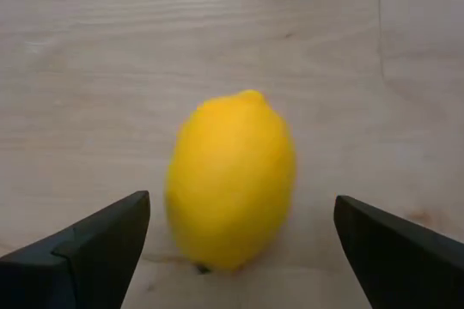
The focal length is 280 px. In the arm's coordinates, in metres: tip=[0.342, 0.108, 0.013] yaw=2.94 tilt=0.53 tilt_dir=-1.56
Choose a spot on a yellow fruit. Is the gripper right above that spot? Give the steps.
Yellow fruit: pixel (231, 172)
Going straight down, the gripper lands at: (246, 203)
Offset right in the picture ≈ -0.004 m
Offset up in the picture ≈ 0.010 m
Picture right, in the arm's axes = (cos(yaw), sin(yaw)) = (cos(2.94), sin(2.94)) = (-0.980, 0.200)
Picture up, in the arm's axes = (-sin(yaw), cos(yaw)) = (-0.200, -0.980)
Move = offset right × picture right + offset up × picture up = -0.004 × (-0.980, 0.200) + 0.010 × (-0.200, -0.980) = (0.002, -0.011) m
Target = tip + move = (0.342, 0.108) + (0.002, -0.011) = (0.344, 0.097) m
Distance to move = √(0.002² + (-0.011)²) = 0.011 m
Lined up (within 0.02 m)? 0.011 < 0.02, so yes
